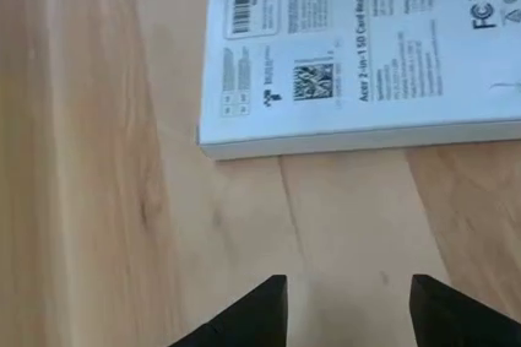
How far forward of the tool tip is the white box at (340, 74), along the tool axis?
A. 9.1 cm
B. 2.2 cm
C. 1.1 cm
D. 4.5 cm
D. 4.5 cm
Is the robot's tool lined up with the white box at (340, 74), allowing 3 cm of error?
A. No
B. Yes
A. No
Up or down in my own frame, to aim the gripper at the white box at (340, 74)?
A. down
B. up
B. up
